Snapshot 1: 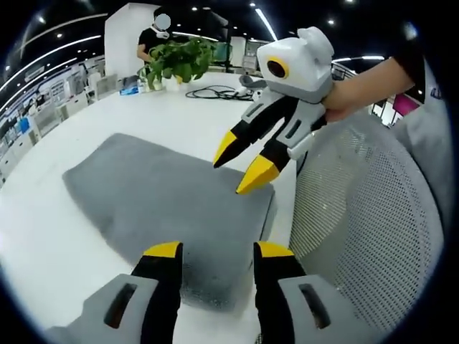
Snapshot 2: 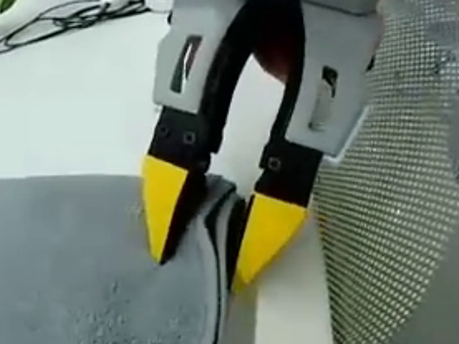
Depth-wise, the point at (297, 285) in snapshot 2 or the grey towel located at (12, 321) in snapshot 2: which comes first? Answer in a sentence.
The grey towel located at (12, 321) in snapshot 2 is nearer the lens.
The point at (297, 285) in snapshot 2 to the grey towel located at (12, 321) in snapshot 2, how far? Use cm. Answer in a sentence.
I get 12.9 cm.
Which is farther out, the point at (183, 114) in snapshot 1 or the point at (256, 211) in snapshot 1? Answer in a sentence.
The more distant is the point at (183, 114) in snapshot 1.
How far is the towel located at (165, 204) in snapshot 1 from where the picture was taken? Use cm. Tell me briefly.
About 19.6 cm.
